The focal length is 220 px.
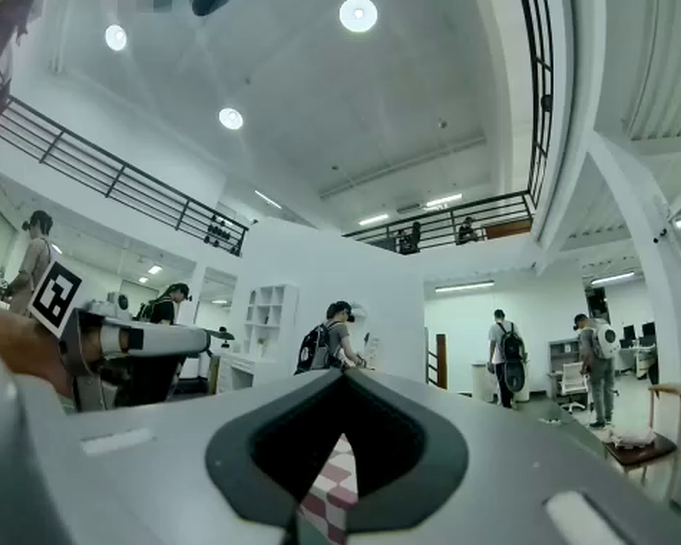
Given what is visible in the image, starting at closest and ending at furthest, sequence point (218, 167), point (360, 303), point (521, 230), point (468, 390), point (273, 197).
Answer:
point (360, 303), point (521, 230), point (468, 390), point (218, 167), point (273, 197)

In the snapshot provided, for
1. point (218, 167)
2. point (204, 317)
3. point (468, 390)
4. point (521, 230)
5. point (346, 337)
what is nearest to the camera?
point (346, 337)

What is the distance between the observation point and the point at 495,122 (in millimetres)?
3413

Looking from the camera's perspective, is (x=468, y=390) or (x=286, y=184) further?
(x=286, y=184)

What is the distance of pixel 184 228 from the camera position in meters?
4.238

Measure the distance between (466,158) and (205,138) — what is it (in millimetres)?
7129

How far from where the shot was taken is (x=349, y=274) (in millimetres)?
2872

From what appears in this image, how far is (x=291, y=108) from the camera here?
4.200 metres

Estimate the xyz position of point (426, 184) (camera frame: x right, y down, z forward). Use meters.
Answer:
(2.757, -2.826, 6.319)

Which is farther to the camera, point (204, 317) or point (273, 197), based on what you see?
point (204, 317)

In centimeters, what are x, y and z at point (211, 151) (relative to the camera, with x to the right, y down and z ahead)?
(-342.2, -315.6, 474.6)

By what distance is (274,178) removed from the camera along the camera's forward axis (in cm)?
614.1

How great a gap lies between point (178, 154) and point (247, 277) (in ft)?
11.630

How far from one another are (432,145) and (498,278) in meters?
3.794

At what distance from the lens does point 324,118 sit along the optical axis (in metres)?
4.492

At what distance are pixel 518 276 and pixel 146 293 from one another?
11.811 metres

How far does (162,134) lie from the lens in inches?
148.96

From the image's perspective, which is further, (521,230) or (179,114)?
(179,114)

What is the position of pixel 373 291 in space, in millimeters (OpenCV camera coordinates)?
(399, 236, 2587)

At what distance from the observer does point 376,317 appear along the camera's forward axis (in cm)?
246.5

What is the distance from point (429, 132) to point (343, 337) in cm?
540.4

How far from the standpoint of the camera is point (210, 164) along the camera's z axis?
4.800 metres

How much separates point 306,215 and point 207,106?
436.0 centimetres
